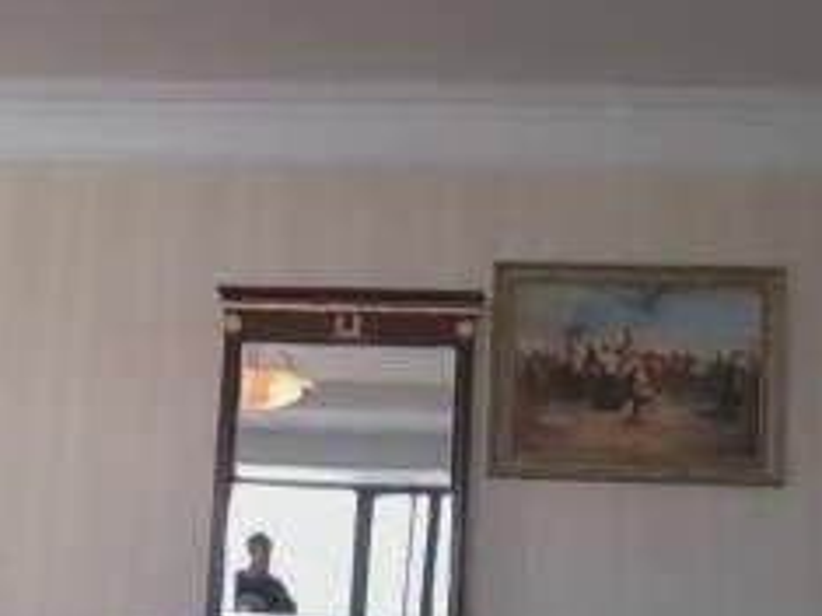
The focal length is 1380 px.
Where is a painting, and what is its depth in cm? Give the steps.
Location: (641, 372)
Opposite edges: (495, 371), (782, 376)
Size in pixels = sqrt((782 - 495)^2 + (376 - 371)^2) = 287 px
True size ≈ 79.4 cm
Depth = focal length * true size / size in pixels = 1380 * 79.4 / 287 = 381.8 cm
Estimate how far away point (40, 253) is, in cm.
405.7
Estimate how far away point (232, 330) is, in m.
3.908
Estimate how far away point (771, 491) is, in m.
3.794
